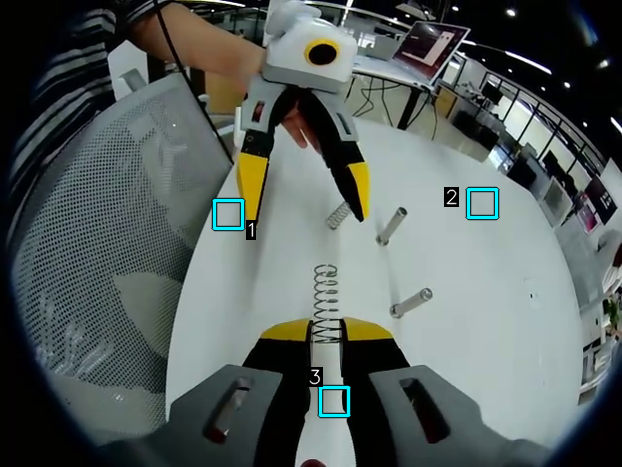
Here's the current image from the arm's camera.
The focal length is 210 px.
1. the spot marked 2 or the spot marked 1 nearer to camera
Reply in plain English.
I'd say the spot marked 1.
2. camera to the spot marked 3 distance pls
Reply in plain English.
I'd say 0.134 meters.
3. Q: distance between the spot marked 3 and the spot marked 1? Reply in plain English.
0.234 meters
